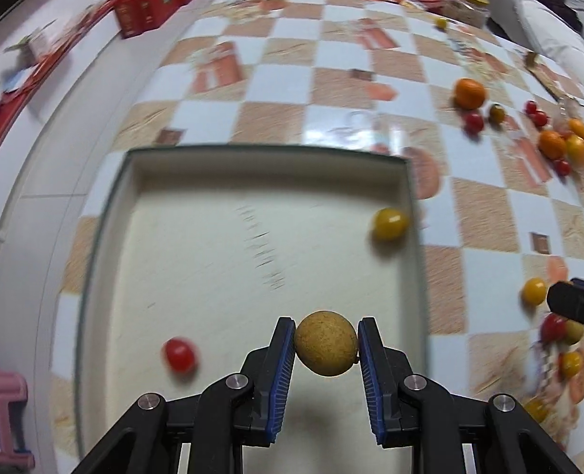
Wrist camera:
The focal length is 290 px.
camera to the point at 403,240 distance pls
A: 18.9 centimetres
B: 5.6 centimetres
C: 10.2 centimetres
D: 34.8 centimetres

A

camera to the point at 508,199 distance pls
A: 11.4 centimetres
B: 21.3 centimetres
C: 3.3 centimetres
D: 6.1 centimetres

B

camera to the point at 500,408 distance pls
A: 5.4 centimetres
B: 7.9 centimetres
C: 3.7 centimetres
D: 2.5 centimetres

A

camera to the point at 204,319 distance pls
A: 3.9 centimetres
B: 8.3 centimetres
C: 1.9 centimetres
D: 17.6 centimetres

D

